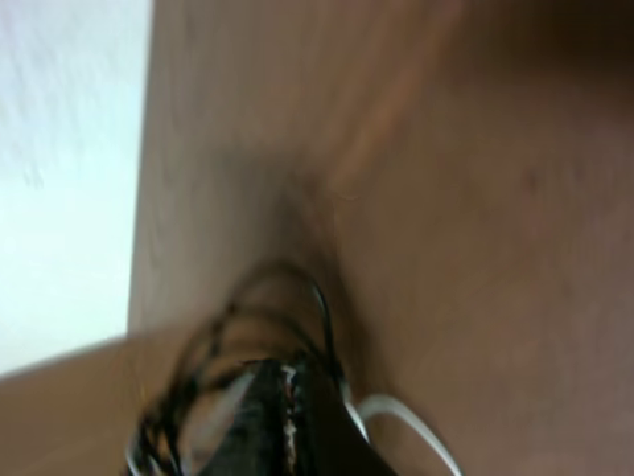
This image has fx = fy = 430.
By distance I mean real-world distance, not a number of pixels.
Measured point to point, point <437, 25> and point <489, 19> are 2.3 cm apart.
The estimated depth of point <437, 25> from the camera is 18.3 cm.
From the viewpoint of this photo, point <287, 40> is 26.4 cm away.
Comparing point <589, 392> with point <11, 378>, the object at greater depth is point <11, 378>.
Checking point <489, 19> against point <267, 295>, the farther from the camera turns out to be point <267, 295>.
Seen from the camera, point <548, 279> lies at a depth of 17.2 cm.
